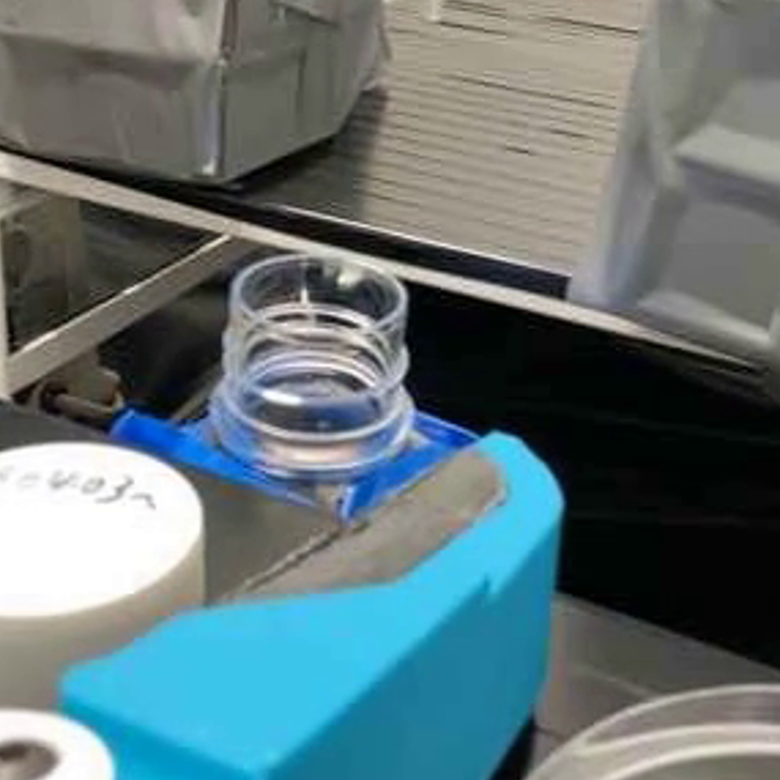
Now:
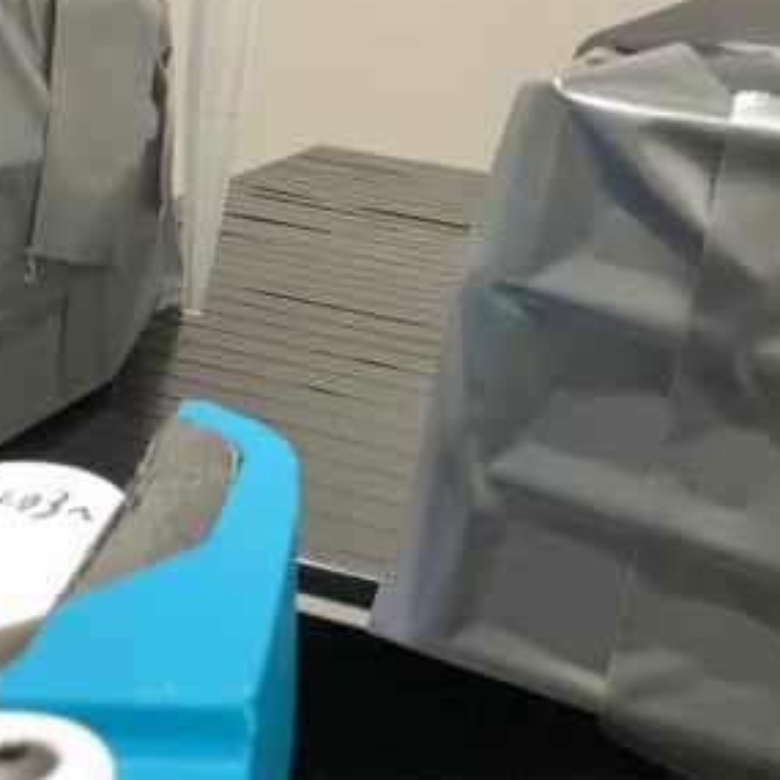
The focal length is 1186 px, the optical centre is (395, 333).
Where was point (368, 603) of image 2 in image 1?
[561, 292]
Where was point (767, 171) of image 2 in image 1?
out of view
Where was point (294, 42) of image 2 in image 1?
out of view
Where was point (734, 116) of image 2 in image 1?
out of view
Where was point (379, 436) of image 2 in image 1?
[569, 183]
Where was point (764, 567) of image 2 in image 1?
out of view
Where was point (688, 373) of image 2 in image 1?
out of view
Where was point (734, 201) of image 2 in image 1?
out of view
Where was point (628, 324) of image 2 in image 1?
out of view
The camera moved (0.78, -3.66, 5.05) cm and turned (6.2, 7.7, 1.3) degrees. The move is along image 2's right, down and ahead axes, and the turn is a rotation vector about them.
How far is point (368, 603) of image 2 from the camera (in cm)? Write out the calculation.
Match in image 1: (561, 292)
Lens distortion: small
Without the rotation = (561, 292) rotated by (-6.2, -7.7, -1.3) degrees = (401, 419)
Parallax in y = 419 − 603 = -184 px
Pixels from centre = 419 − 333 = 86 px
Depth = (focal length × move down − pixels from centre × move ahead) / parallax = (1186 × (-3.66) − 86 × 5.05) / (-184) = (-4340.76 − 434.3) / (-184) = -4775.06 / (-184) = 26.0 cm
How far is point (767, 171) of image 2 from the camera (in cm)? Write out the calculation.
Match in image 1: out of view, so can't triangulate
Depth by eye ≈ 18.5 cm
